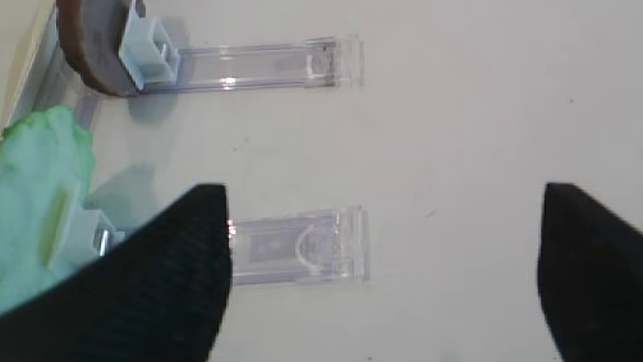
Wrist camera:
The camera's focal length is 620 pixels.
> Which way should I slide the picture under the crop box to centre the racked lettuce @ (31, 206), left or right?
Right.
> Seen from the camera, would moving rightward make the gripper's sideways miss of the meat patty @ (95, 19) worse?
Yes.
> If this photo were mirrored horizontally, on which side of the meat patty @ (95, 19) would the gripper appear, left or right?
Left.
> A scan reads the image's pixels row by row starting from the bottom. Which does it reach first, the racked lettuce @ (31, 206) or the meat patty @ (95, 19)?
The racked lettuce.
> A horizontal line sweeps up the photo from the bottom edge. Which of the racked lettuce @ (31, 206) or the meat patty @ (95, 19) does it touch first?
The racked lettuce.
